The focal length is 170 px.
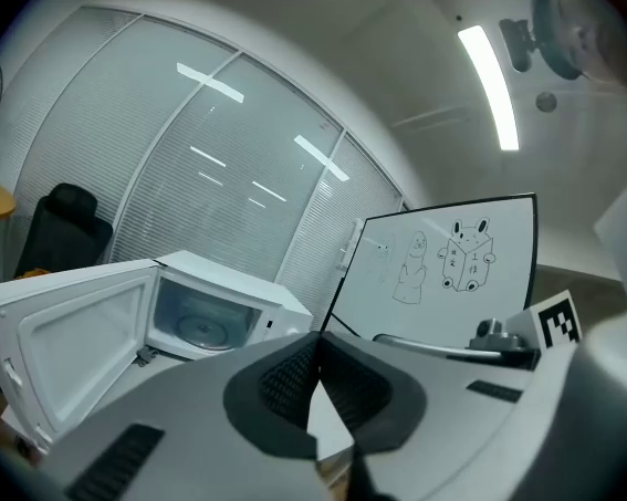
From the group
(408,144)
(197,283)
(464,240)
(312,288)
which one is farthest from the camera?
(408,144)

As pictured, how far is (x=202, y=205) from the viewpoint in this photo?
0.87 m

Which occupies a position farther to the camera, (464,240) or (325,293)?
(325,293)

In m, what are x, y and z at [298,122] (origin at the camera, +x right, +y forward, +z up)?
(-0.123, 1.106, 0.997)

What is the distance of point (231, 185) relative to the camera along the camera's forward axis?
94.3 cm

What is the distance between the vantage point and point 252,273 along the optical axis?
1.08 m

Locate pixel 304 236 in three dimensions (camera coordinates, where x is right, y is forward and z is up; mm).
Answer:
(-67, 1249, 109)

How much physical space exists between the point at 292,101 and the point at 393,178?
129.2 centimetres

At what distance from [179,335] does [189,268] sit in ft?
0.69

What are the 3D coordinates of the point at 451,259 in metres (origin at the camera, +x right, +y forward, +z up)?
(0.652, 0.652, -0.042)

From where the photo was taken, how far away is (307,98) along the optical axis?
3.666 ft

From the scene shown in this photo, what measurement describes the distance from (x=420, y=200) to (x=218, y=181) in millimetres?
2446

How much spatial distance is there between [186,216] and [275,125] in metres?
0.87

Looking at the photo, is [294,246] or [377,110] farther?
[377,110]

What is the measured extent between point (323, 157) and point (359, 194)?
0.48 m

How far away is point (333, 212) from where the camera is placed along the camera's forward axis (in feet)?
4.46

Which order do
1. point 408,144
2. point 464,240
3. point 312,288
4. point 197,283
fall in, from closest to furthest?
point 197,283
point 464,240
point 312,288
point 408,144

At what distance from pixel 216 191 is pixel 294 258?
69.4 cm

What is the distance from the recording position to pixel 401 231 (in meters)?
1.01

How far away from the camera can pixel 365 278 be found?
1.16 m

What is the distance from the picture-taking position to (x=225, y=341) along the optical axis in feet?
1.53

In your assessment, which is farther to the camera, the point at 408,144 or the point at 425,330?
the point at 408,144

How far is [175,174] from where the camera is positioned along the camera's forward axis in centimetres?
76.2
